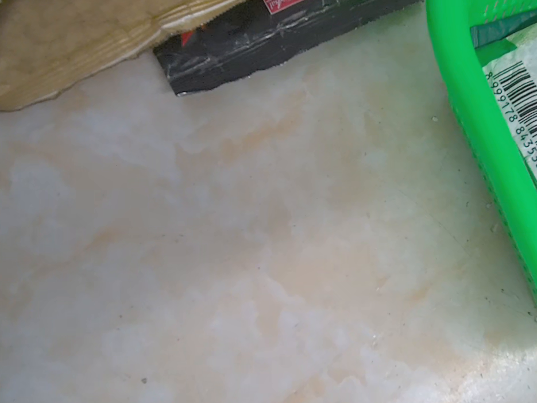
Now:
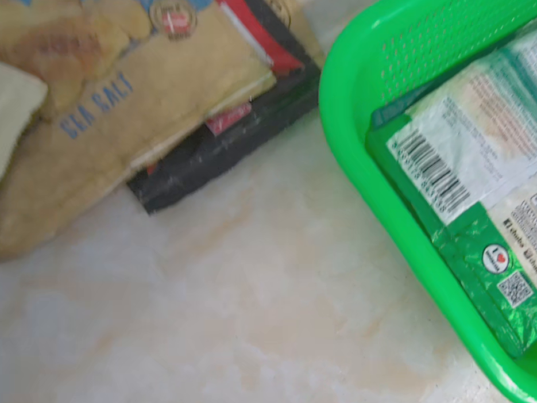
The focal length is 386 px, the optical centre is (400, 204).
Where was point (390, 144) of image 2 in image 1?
[485, 72]
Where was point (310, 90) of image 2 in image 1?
out of view
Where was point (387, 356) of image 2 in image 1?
[430, 329]
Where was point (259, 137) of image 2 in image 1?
[323, 32]
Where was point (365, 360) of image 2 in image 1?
[404, 328]
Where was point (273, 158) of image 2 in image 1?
[334, 63]
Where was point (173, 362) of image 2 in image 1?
[178, 282]
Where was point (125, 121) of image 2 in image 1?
out of view
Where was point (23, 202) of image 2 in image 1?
[23, 44]
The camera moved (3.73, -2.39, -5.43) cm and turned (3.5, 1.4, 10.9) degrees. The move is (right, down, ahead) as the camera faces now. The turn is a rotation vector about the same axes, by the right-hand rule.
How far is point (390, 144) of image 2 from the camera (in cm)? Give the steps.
Same point in image 1: (485, 72)
Lens distortion: small, but non-square pixels can throw off triangulation
Depth ≈ 28.4 cm
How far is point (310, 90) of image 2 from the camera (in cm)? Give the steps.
Same point in image 1: out of view, so can't triangulate
Depth ≈ 29.6 cm
